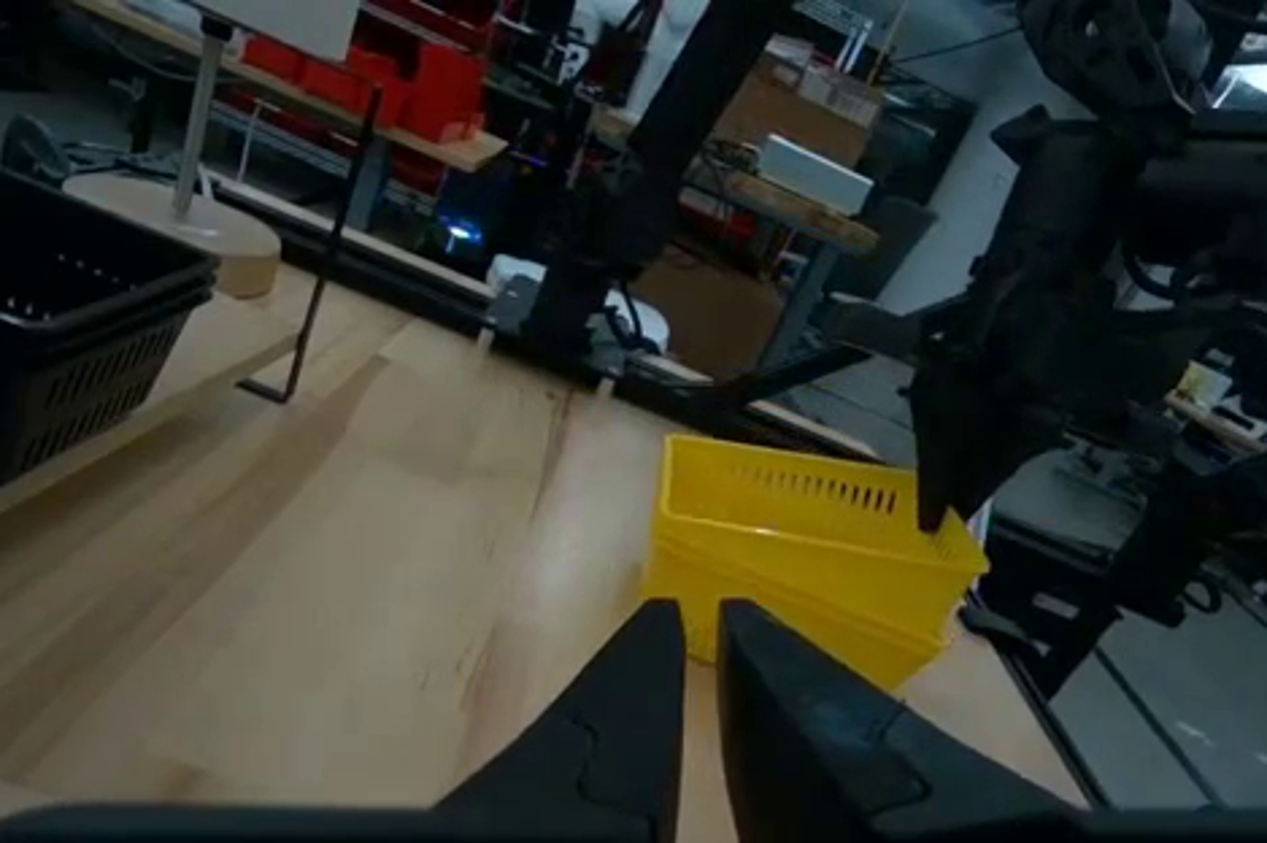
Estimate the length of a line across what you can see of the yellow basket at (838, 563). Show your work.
Physical size ≈ 14.9 cm
Edge pixels: (651, 541), (963, 590)
Size in the image = √((963 - 651)² + (590 - 541)²) = 316 px
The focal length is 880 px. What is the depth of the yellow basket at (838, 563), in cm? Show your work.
Distance = focal length · physical size / size in the image = 880 · 14.9 / 316 = 41.5 cm
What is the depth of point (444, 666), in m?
0.365
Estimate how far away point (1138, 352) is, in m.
0.382
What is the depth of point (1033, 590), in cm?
80.6
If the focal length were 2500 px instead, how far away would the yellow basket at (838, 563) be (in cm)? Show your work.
Distance = focal length · physical size / size in the image = 2500 · 14.9 / 316 = 117.9 cm
